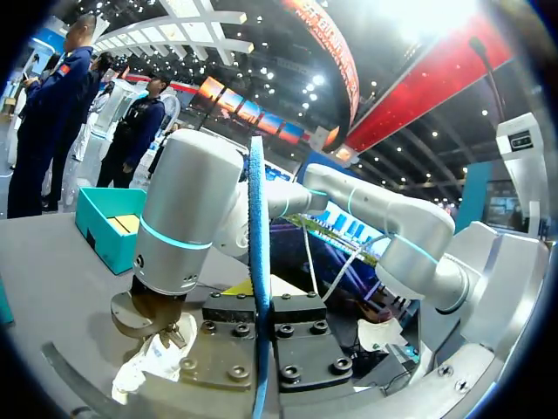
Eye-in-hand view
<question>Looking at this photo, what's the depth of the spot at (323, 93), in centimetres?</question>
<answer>around 419 cm</answer>
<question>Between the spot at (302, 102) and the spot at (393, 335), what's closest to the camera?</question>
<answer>the spot at (393, 335)</answer>
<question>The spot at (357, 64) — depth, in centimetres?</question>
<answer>around 276 cm</answer>
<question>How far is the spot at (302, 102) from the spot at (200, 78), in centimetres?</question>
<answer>around 381 cm</answer>
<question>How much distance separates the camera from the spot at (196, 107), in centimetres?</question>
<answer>around 529 cm</answer>
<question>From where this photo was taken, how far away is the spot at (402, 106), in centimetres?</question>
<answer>around 266 cm</answer>
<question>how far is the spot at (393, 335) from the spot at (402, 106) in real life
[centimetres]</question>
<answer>around 395 cm</answer>
